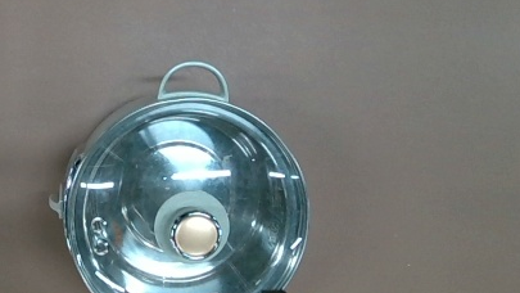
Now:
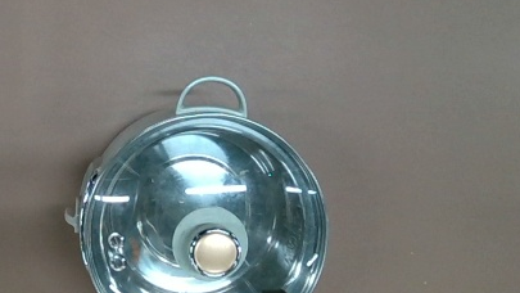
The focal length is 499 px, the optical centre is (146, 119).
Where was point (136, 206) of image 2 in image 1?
[121, 191]
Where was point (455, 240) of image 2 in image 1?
[437, 223]
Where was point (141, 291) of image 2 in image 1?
[124, 274]
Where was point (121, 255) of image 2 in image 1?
[104, 239]
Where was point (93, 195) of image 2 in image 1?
[75, 181]
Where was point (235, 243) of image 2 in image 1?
[216, 226]
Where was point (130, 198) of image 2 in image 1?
[114, 184]
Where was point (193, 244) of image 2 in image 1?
[174, 227]
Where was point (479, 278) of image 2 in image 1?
[461, 259]
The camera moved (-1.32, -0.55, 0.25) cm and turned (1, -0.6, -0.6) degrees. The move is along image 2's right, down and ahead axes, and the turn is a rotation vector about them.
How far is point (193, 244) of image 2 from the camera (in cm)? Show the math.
Match in image 1: (174, 227)
Lens distortion: small
With the camera's turn undone = (174, 227) rotated by (-1, 0.6, 0.6) degrees = (178, 237)
Parallax in x = 178 - 193 = -15 px
Pixels from centre = 178 - 146 = 32 px
Depth = (focal length × move right - pixels from centre × move ahead) / parallax = (499 × (-1.32) - 32 × 0.25) / (-15) = (-658.68 - 8) / (-15) = -666.68 / (-15) = 44.4 cm
